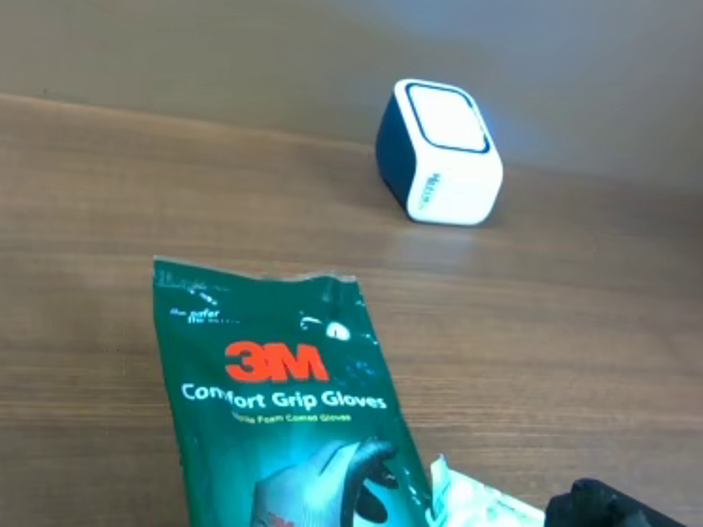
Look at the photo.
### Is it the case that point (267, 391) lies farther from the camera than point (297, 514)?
Yes.

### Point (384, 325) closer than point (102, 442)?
No.

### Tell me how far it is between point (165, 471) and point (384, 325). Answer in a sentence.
In the real scene, point (165, 471) and point (384, 325) are separated by 192 mm, point to point.

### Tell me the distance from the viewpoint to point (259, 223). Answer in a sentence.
From the look of it, point (259, 223) is 484 mm from the camera.

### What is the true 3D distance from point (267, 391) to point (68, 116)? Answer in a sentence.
Taking depth into account, point (267, 391) and point (68, 116) are 365 mm apart.

